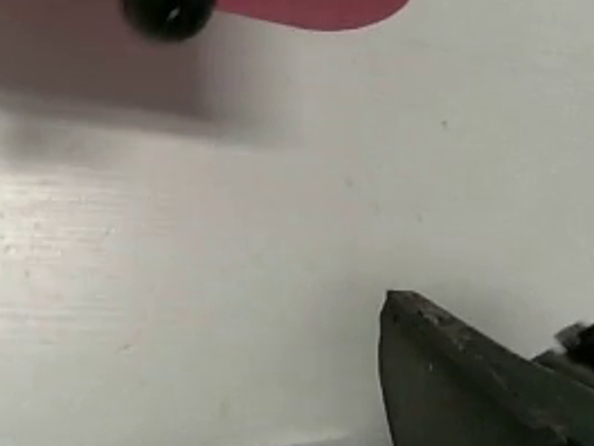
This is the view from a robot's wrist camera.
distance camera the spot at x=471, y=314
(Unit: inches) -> 17.2
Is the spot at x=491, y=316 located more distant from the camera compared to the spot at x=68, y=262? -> yes
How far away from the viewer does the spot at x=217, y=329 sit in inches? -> 14.2
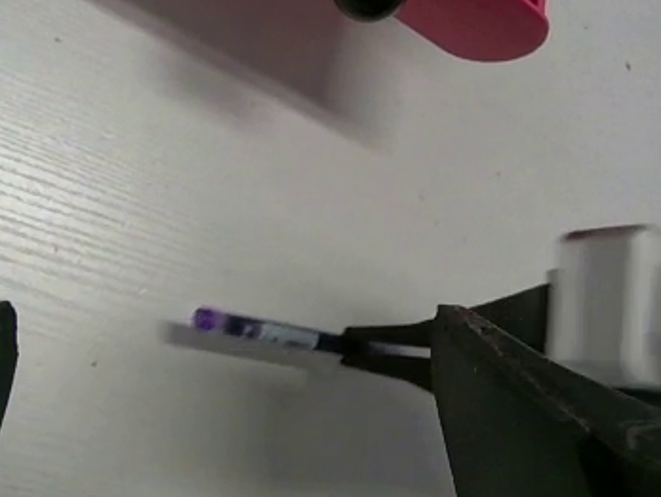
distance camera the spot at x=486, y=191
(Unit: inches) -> 18.1
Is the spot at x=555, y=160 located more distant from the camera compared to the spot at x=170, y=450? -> yes
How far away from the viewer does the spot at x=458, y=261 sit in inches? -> 17.2
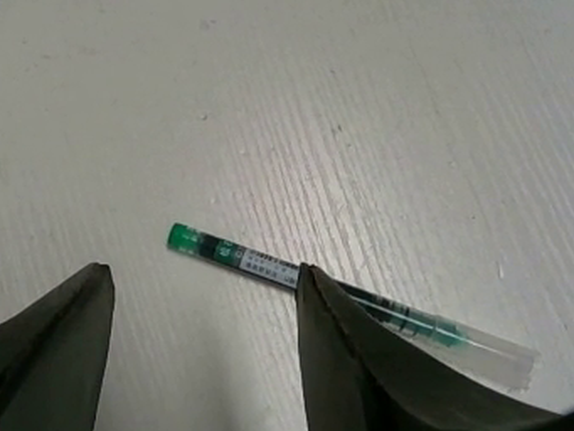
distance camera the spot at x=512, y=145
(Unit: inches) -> 10.7
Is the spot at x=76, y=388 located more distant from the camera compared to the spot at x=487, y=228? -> no
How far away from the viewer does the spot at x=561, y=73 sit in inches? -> 11.1
